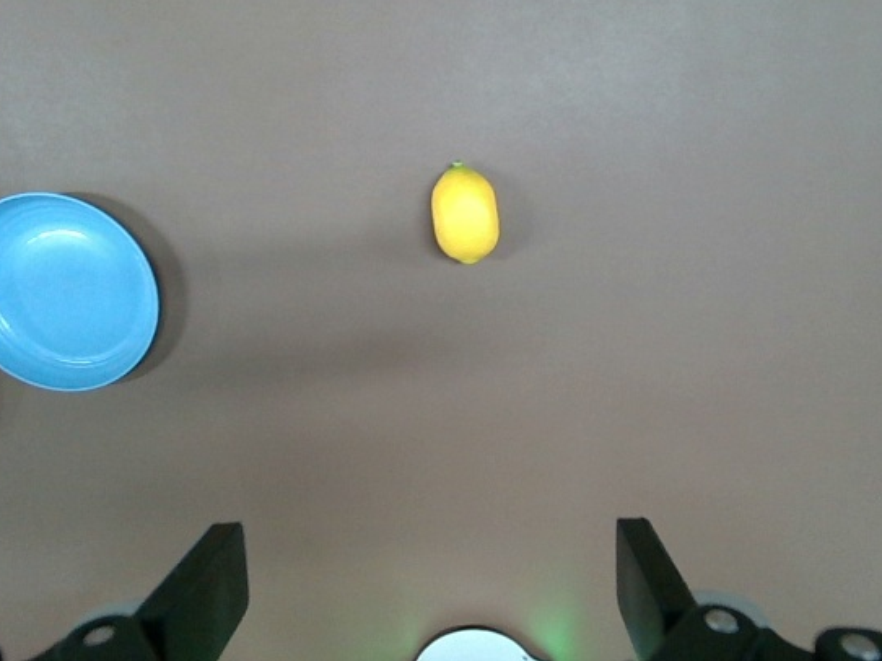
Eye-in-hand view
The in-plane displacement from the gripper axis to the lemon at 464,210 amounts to 0.2 inches to the right and 3.6 inches up.
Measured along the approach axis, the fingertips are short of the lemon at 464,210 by 15.7 inches.
